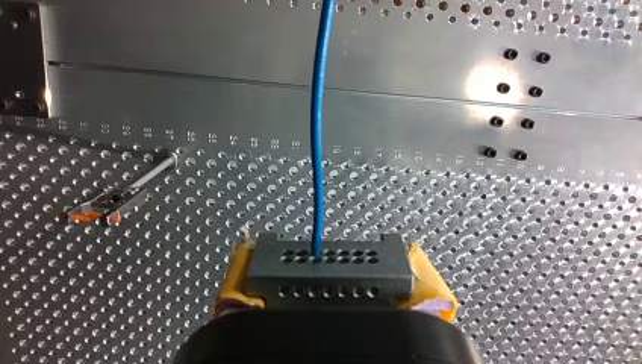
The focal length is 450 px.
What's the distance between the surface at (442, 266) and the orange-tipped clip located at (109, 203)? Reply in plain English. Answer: The surface at (442, 266) and the orange-tipped clip located at (109, 203) sit about 326 millimeters from each other.
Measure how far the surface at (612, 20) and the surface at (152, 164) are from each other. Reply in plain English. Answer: From the surface at (612, 20) to the surface at (152, 164) it is 442 millimeters.
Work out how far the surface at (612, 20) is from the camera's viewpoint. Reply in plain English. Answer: The camera is separated from the surface at (612, 20) by 405 millimeters.
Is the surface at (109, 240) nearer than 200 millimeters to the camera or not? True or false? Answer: False.
